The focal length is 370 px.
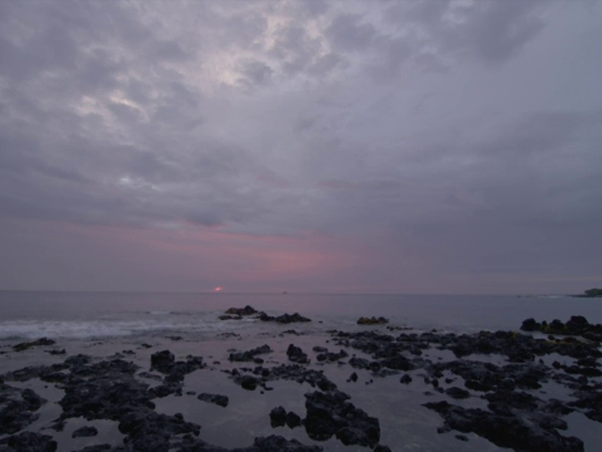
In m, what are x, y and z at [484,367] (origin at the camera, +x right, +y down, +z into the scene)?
(10.86, 8.50, 22.64)

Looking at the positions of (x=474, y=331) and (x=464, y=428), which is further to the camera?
(x=474, y=331)

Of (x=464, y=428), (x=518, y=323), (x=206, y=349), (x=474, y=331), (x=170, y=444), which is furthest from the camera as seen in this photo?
(x=518, y=323)

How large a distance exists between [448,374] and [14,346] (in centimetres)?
3075

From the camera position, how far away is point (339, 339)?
37.5 meters

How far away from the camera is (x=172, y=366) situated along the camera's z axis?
70.8ft

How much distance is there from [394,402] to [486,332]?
2969 cm

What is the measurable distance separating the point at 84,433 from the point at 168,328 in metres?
35.5

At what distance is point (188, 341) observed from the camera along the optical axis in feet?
114

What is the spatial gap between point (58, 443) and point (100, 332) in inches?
1227

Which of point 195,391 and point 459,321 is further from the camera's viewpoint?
point 459,321

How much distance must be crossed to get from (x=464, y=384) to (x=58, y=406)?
18.8 metres

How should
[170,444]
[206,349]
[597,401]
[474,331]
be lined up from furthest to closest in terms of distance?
[474,331] > [206,349] > [597,401] > [170,444]

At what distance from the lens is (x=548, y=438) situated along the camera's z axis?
11.6 meters

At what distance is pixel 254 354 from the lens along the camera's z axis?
1084 inches

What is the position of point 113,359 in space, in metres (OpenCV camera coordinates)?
(-12.40, 8.87, 23.48)

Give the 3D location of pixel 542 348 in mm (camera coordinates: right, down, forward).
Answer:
(19768, 10232, 31589)

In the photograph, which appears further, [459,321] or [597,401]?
[459,321]

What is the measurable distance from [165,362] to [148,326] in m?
27.2

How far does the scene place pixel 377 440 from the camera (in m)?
11.8

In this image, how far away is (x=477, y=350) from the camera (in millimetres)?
30672

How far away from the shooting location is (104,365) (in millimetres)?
21330

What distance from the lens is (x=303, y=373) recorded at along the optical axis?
20944mm
